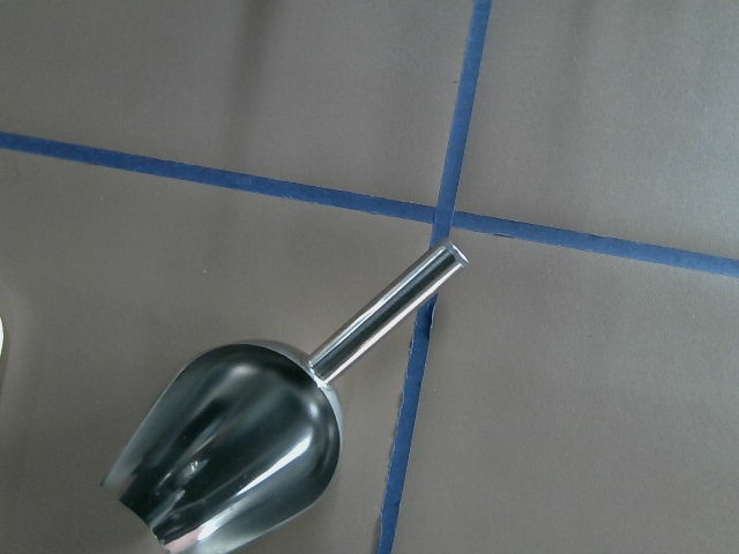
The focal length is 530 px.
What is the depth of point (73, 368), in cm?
32.0
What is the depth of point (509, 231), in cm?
31.5
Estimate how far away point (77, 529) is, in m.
0.318
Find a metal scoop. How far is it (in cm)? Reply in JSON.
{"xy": [234, 449], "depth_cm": 28.6}
